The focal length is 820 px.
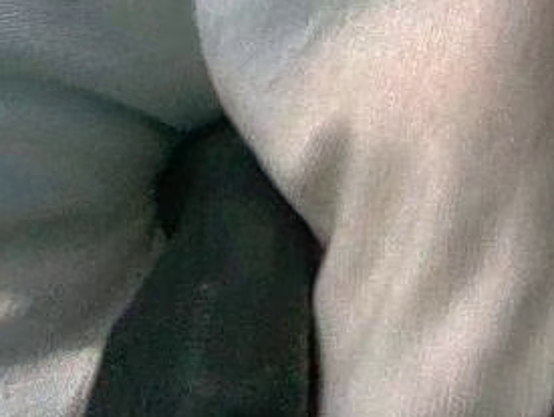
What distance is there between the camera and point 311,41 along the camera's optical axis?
67 mm

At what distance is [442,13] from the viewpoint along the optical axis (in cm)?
6.0

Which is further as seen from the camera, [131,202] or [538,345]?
[131,202]

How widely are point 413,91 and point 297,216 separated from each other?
0.058 ft

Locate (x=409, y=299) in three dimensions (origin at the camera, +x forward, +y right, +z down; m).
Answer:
(0.060, 0.009, 0.006)

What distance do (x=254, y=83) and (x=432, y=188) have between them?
0.79 inches

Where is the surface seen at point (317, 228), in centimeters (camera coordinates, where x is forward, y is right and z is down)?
(7.0, 0.3, 0.2)

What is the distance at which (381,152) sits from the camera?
6.2 cm

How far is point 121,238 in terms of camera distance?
0.292ft

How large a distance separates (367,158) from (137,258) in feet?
0.119

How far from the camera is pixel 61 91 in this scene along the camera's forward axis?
0.081 metres

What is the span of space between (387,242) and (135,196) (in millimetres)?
37

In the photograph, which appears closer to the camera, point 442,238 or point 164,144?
point 442,238

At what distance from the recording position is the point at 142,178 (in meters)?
0.089

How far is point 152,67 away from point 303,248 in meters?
0.026

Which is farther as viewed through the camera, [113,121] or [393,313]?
[113,121]

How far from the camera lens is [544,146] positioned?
0.196ft

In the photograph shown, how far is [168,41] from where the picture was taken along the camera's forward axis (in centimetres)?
8.0

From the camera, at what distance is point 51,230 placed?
8.5 cm

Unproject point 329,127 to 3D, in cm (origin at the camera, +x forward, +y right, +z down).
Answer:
(6.6, 0.4, -0.6)

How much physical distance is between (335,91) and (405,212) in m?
0.012
